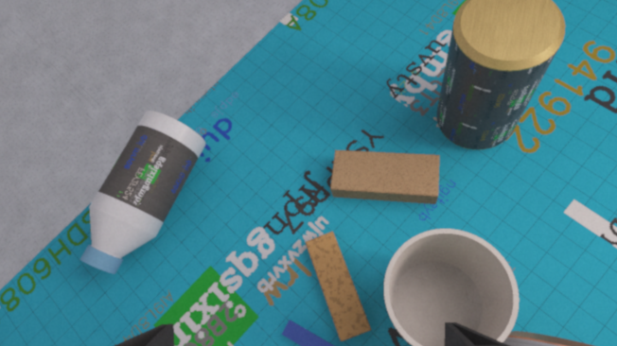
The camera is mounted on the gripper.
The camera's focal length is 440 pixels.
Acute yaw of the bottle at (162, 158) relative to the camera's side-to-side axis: 66 deg
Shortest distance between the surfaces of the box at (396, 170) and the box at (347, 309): 3.2 cm
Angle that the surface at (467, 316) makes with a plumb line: 90 deg
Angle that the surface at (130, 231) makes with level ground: 60 deg
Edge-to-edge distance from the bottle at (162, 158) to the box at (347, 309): 12.1 cm
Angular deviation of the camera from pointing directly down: 24 deg
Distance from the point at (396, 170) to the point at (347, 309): 11.7 cm
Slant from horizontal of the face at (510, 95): 90 deg
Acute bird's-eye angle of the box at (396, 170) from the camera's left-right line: 8 deg
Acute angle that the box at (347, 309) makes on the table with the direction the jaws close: 71 deg
